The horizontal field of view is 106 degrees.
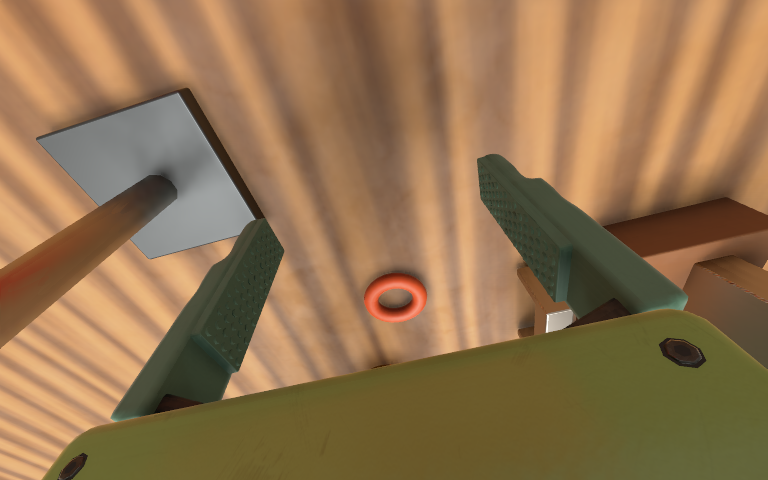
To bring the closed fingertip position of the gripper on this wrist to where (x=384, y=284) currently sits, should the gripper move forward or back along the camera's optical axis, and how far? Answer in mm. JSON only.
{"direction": "forward", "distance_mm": 145}

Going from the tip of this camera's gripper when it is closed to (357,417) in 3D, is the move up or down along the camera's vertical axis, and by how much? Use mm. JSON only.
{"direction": "down", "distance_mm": 42}

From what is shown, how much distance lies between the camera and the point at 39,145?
8.42 inches

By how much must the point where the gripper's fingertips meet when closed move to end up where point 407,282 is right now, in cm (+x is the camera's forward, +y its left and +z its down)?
(14.6, -2.9, 5.8)

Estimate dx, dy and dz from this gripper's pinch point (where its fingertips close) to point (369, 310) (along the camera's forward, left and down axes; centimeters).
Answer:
(16.5, 1.0, 9.0)

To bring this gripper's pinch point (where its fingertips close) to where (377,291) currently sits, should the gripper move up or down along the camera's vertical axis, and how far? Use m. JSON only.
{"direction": "down", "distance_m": 0.067}

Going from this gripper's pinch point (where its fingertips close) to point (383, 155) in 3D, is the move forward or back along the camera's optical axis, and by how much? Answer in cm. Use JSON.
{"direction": "forward", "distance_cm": 8.5}

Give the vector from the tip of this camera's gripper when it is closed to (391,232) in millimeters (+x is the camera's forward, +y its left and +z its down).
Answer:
(127, -12, 9)

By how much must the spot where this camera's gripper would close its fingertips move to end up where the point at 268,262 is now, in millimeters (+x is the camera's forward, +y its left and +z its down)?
(-9, 48, 26)

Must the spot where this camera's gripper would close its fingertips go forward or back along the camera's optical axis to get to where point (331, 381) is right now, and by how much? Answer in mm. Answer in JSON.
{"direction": "back", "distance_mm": 96}

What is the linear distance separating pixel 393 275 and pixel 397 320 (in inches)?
2.36

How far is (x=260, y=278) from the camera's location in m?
0.127

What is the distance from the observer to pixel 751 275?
0.224 meters

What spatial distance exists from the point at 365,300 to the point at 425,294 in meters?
0.062

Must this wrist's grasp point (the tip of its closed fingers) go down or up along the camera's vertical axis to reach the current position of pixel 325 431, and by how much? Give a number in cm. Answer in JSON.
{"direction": "down", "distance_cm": 4.3}

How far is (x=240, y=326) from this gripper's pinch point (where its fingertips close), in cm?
7.7

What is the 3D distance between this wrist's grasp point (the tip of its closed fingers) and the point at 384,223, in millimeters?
121

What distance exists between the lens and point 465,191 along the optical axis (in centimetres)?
25.2

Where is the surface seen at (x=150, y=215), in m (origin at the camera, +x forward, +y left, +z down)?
(0.196, 0.156, -0.016)

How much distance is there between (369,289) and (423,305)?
61 mm
